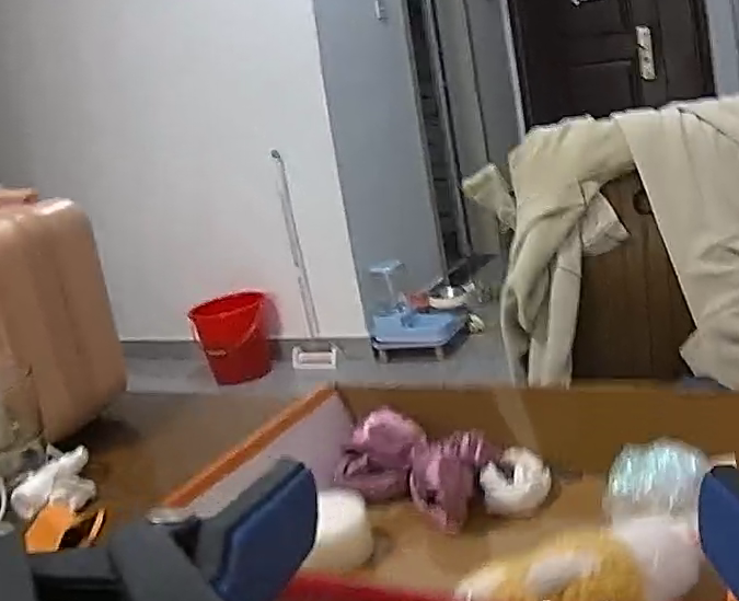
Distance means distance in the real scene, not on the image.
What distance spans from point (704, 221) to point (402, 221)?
2.41m

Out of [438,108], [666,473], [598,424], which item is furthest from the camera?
[438,108]

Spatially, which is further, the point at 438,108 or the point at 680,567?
the point at 438,108

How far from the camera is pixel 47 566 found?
92mm

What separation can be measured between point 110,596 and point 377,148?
3.23 meters

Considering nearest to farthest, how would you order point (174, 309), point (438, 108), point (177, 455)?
point (177, 455) → point (174, 309) → point (438, 108)

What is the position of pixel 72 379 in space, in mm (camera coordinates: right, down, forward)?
(-295, 77, 765)

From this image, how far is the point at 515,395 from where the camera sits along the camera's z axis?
54.4cm

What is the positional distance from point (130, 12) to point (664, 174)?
8.879ft

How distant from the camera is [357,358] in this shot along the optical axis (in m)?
3.11

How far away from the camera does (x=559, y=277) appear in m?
1.13

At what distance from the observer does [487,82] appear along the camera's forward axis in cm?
435.7

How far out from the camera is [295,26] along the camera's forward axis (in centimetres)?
284.2

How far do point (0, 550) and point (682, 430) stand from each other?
0.47 meters

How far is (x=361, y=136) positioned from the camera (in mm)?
3130

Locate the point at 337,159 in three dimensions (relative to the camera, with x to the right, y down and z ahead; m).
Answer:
(-0.122, -0.513, 2.960)

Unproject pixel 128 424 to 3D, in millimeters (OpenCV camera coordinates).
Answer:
(-251, 126, 812)

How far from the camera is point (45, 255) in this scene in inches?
29.27

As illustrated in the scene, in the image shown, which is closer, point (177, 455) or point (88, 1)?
point (177, 455)

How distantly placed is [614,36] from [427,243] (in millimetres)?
1856

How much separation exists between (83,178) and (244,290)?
964 mm

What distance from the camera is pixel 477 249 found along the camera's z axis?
4.25 metres

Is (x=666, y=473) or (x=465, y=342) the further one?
(x=465, y=342)
